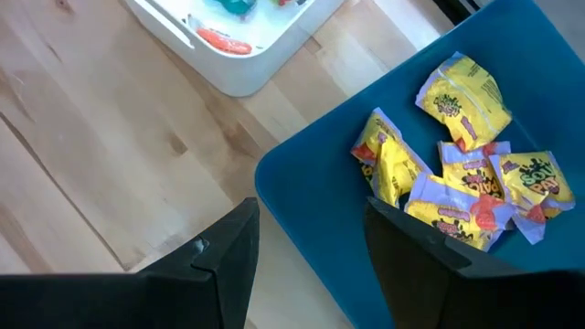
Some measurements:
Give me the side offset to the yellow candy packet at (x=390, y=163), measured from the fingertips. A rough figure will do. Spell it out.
Six centimetres right
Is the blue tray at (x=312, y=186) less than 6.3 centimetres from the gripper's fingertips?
Nope
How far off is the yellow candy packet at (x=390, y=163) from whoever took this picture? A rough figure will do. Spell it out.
Twenty-two centimetres
